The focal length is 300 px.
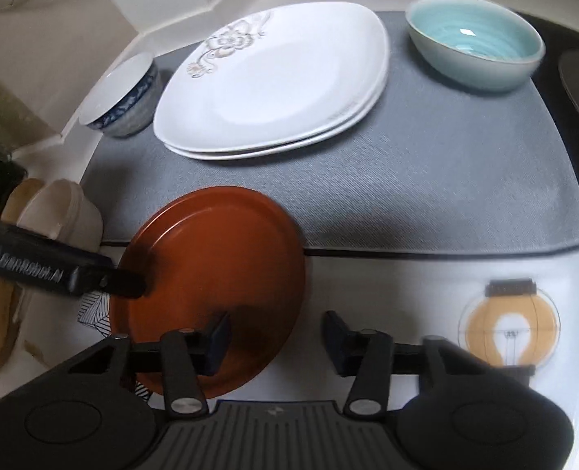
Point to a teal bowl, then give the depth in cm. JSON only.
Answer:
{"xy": [475, 49], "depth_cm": 20.6}

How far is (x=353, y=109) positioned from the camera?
0.599ft

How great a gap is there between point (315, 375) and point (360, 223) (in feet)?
0.30

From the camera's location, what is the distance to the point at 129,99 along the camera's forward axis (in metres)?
0.27

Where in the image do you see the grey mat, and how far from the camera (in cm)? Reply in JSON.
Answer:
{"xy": [430, 184], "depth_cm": 17.4}

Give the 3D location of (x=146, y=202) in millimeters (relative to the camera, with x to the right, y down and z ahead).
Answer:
(-128, -30, 249)

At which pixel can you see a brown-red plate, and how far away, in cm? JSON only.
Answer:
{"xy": [210, 274], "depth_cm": 19.7}

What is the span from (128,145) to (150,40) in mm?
232

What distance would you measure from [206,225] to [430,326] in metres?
0.16

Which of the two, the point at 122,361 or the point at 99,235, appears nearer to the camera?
the point at 122,361

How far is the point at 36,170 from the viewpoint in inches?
15.97

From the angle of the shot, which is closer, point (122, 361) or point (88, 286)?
point (122, 361)

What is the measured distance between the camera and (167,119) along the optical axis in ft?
0.83

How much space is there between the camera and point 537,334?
117 millimetres

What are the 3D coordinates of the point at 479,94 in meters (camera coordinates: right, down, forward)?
(0.153, -0.114, 0.190)

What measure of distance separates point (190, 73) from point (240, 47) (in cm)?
6.3

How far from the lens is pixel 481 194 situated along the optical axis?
0.16 m

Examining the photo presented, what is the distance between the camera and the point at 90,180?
1.012 ft

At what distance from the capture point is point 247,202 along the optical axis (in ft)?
0.67

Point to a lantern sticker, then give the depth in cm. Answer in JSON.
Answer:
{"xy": [508, 331], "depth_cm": 12.5}

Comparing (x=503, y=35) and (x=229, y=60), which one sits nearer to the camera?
(x=503, y=35)
